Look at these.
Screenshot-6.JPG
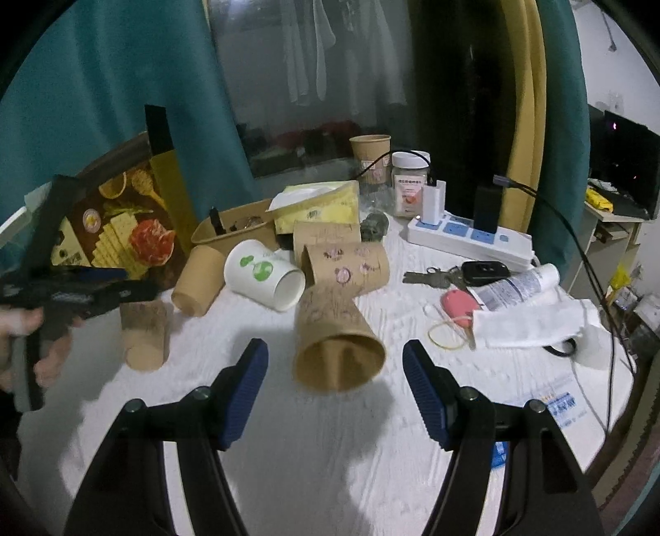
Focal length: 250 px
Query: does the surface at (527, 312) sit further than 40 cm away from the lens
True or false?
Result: False
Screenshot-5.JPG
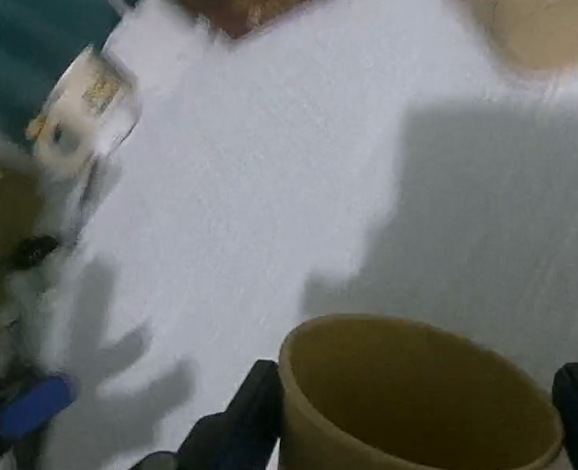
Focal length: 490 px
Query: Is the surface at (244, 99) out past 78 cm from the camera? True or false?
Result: False
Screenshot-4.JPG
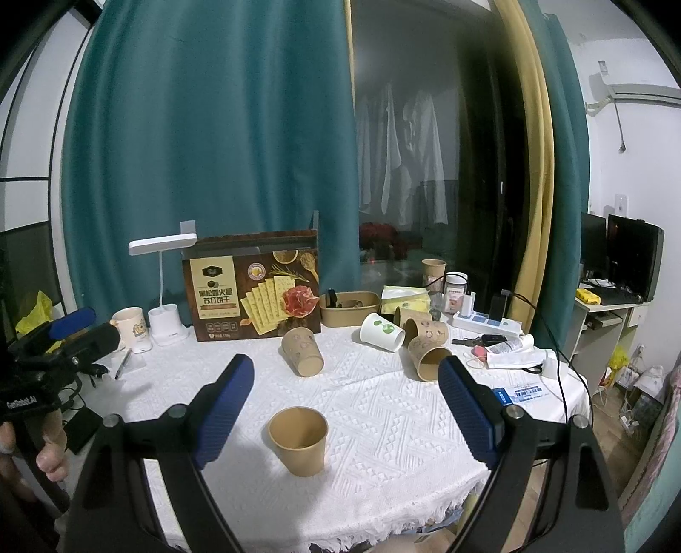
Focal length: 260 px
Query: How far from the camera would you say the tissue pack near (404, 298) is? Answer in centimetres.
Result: In this image, the depth of the tissue pack near (404, 298) is roughly 66.5 cm.
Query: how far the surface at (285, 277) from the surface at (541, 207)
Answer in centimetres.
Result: Between the surface at (285, 277) and the surface at (541, 207), the distance is 99.0 cm.
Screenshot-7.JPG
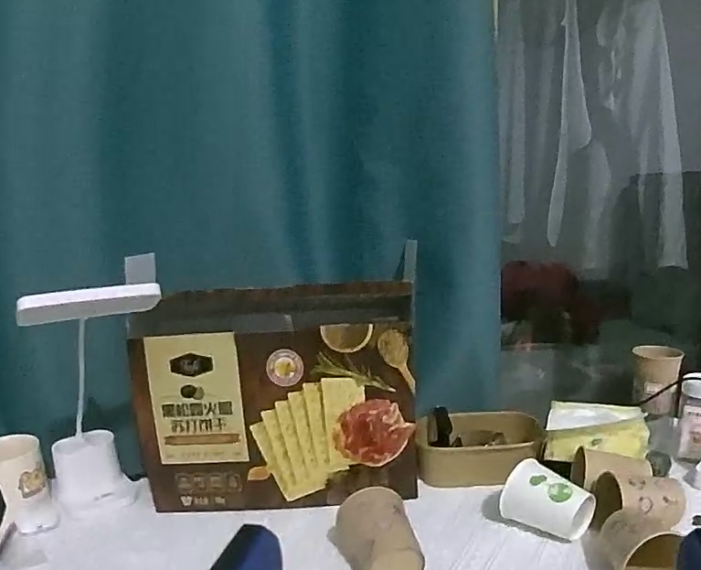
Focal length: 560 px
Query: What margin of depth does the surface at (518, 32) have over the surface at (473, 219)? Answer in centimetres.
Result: The depth of the surface at (518, 32) exceeds that of the surface at (473, 219) by 65.1 cm.
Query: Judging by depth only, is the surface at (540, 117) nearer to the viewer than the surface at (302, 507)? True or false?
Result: False
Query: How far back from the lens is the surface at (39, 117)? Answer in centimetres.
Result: Looking through the camera, the surface at (39, 117) is about 67.4 cm away.
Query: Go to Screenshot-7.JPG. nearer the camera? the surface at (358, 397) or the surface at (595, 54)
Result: Of the surface at (358, 397) and the surface at (595, 54), the shallower in depth is the surface at (358, 397).
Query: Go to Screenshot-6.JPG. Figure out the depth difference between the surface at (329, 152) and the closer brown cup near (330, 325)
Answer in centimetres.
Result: The range offset of the surface at (329, 152) beyond the brown cup near (330, 325) is 67.8 cm.
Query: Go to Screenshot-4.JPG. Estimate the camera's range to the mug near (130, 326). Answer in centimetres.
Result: Seen from the camera, the mug near (130, 326) lies at a depth of 51.4 cm.
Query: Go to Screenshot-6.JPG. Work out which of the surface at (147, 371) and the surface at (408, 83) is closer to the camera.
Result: Of the surface at (147, 371) and the surface at (408, 83), the shallower in depth is the surface at (147, 371).
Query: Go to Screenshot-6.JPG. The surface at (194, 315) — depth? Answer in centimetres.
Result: The surface at (194, 315) is at a depth of 31.4 cm.
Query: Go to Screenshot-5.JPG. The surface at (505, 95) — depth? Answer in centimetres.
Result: The range from the camera to the surface at (505, 95) is 21.6 cm.
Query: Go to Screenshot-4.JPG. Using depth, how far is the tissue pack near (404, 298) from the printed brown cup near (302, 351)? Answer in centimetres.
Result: Between the tissue pack near (404, 298) and the printed brown cup near (302, 351), the distance is 30.9 cm.
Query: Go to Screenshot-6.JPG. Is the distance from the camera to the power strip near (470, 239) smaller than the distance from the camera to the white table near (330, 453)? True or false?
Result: False
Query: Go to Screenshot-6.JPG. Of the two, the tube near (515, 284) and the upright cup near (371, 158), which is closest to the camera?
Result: When the tube near (515, 284) and the upright cup near (371, 158) are compared by distance to the camera, the closer is the tube.
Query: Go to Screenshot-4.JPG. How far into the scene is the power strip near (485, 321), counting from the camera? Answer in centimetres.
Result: The camera sees the power strip near (485, 321) at a depth of 62.5 cm.
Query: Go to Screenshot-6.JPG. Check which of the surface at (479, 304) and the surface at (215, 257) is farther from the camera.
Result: Checking the surface at (479, 304) against the surface at (215, 257), the farther from the camera turns out to be the surface at (215, 257).
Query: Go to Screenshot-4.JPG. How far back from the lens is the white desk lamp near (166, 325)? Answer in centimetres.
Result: The white desk lamp near (166, 325) has a depth from the camera of 59.1 cm.
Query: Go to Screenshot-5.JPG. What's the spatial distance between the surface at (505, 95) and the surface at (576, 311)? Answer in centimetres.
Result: The distance separating the surface at (505, 95) and the surface at (576, 311) is roughly 11.9 cm.
